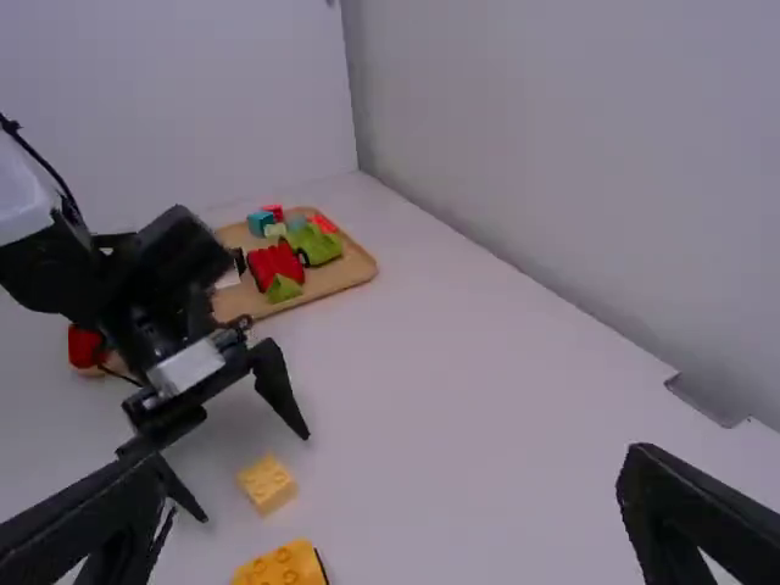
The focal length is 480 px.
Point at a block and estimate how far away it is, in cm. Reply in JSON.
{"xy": [266, 482], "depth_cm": 37.1}
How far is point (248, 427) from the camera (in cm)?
44.1
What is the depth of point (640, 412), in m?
0.428
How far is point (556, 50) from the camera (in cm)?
50.5
